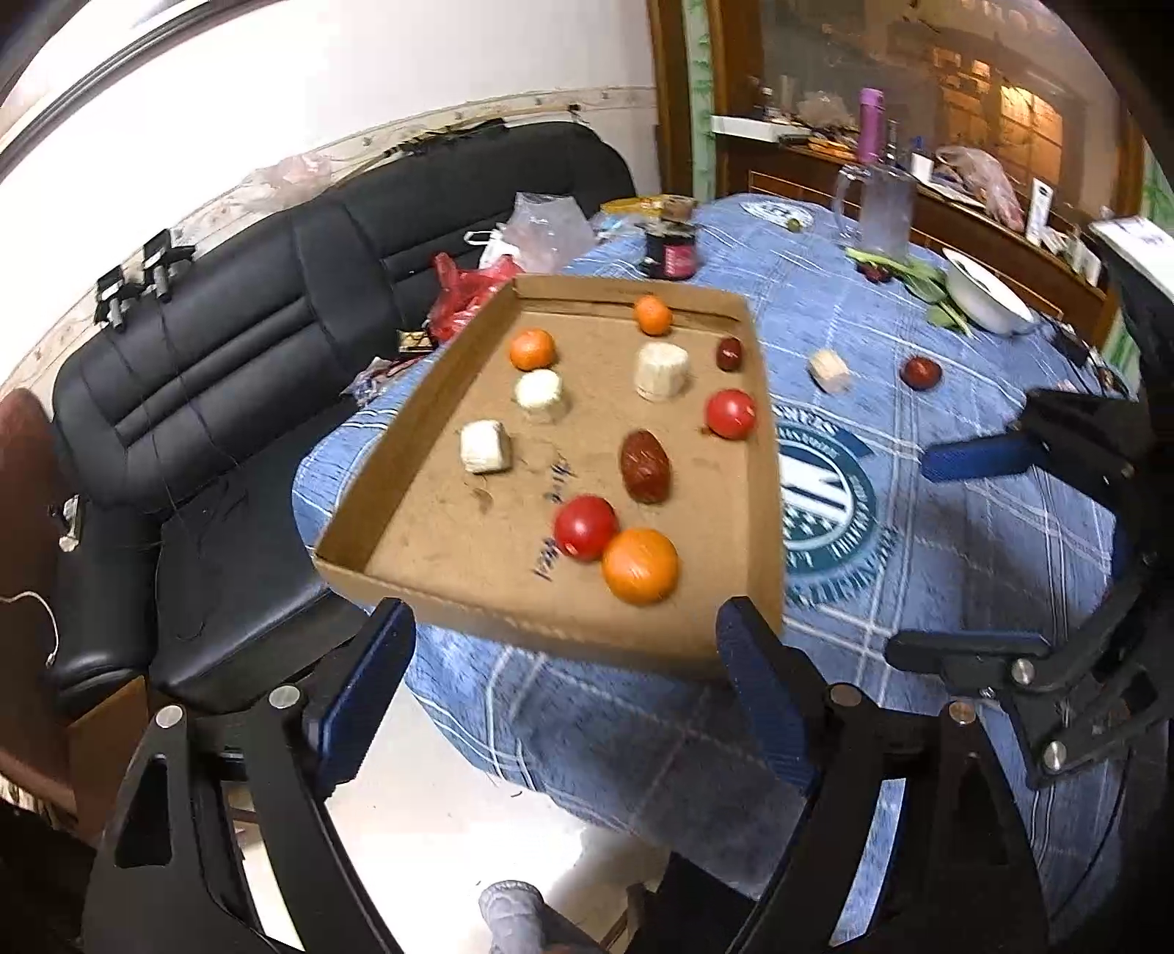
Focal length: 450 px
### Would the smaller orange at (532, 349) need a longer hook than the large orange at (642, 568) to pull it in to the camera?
Yes.

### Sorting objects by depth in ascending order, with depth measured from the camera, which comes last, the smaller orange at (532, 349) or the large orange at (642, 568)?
The smaller orange.

